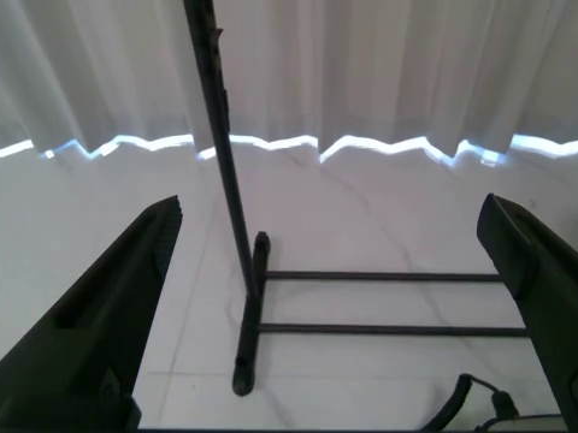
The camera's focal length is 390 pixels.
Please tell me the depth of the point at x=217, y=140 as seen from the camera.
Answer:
The camera is 542 mm from the point at x=217, y=140.
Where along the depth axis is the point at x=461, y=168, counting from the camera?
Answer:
It's 1244 mm away.
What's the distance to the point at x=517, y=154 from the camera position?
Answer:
Around 1284 mm.
